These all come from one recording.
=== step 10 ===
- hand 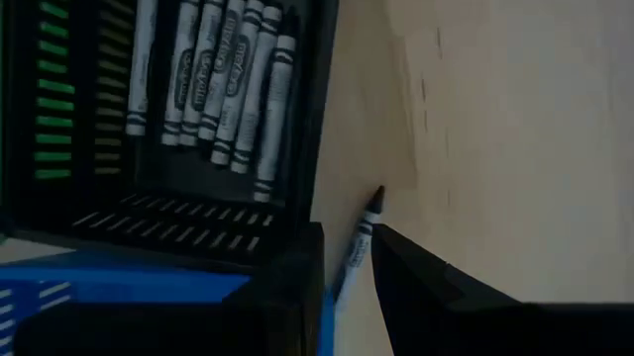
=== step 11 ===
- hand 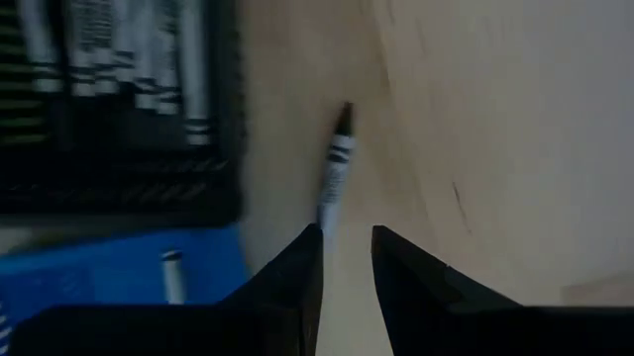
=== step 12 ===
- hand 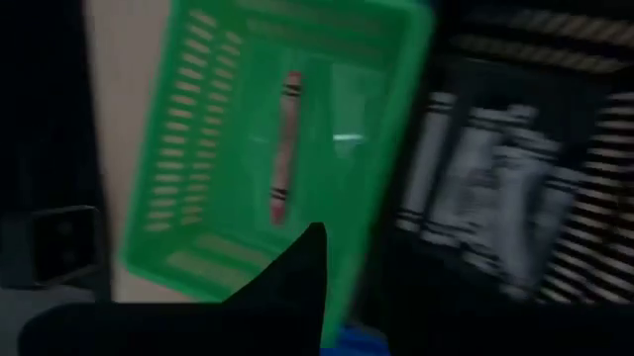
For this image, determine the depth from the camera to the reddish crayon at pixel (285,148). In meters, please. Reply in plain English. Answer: 0.190m.
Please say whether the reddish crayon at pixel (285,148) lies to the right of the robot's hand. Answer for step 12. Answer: No.
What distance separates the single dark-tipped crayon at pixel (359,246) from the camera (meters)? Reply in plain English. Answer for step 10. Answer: That's 0.161m.
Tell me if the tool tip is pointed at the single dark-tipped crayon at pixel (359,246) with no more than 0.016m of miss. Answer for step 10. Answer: No.
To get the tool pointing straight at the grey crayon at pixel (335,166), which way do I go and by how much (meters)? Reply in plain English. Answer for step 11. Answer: Needs 0.003m to the left and 0.013m up to point at the grey crayon at pixel (335,166).
